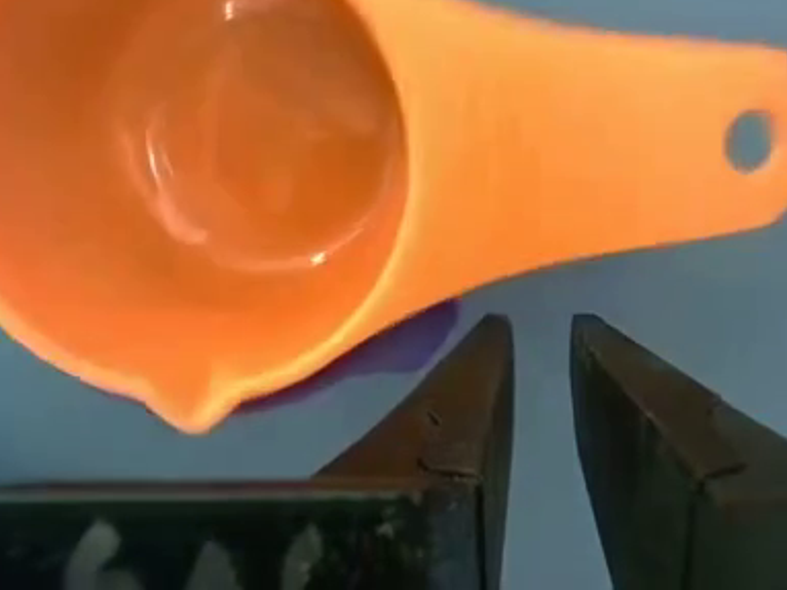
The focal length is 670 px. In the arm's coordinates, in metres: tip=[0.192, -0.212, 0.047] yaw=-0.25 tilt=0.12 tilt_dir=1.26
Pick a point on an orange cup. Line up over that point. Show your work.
Orange cup: pixel (220, 144)
Spot straight below the gripper: (523, 262)
Error right in the picture: about -0.058 m
Error up in the picture: about 0.031 m
Picture right, in the arm's axes = (cos(yaw), sin(yaw)) = (cos(-0.25), sin(-0.25)) = (0.969, -0.247)
Picture up, in the arm's axes = (-sin(yaw), cos(yaw)) = (0.247, 0.969)
Move = error right * picture right + error up * picture up = -0.058 * (0.969, -0.247) + 0.031 * (0.247, 0.969) = (-0.049, 0.044) m
Target = tip + move = (0.192, -0.212) + (-0.049, 0.044) = (0.143, -0.168) m
Distance to move = sqrt((-0.049)^2 + 0.044^2) = 0.066 m
Lined up before moving (within 0.02 m)? 0.066 >= 0.02, so no
